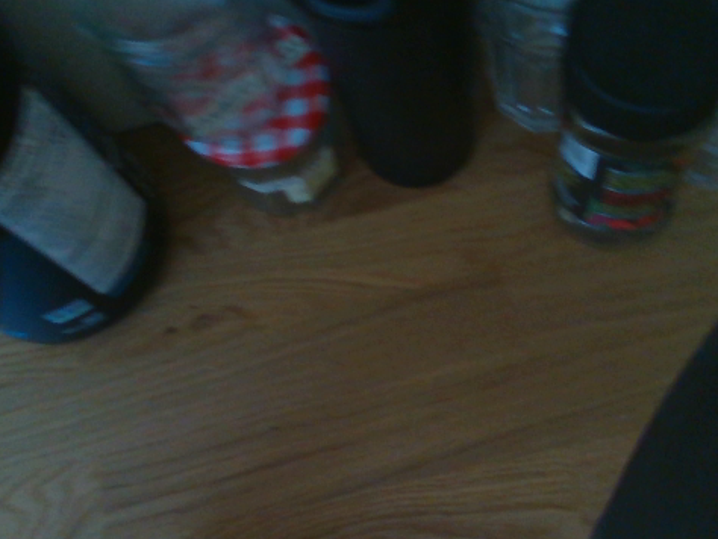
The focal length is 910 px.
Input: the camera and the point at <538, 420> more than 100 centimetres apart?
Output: No
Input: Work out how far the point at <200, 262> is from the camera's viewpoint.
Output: Roughly 53.2 centimetres from the viewpoint.
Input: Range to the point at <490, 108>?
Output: About 55.1 centimetres.
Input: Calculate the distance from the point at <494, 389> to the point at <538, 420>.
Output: Around 2.8 centimetres, point to point.
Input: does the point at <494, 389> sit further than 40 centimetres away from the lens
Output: Yes
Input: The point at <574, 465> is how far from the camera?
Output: Its depth is about 48.9 centimetres.
